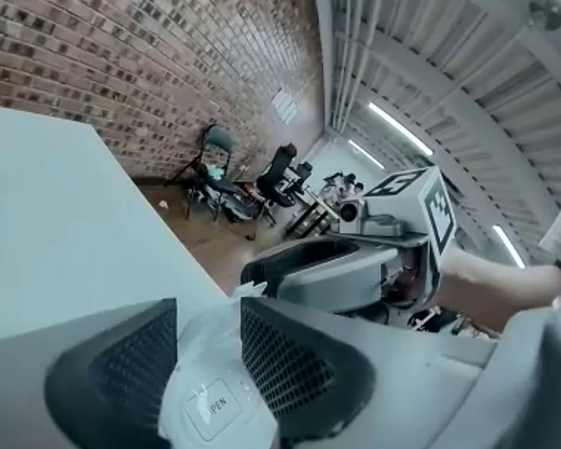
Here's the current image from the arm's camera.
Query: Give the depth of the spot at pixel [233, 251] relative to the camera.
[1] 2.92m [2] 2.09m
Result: 2
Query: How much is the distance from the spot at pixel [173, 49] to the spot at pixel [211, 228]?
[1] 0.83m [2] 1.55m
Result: 2
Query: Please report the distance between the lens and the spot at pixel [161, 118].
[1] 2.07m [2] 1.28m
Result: 2
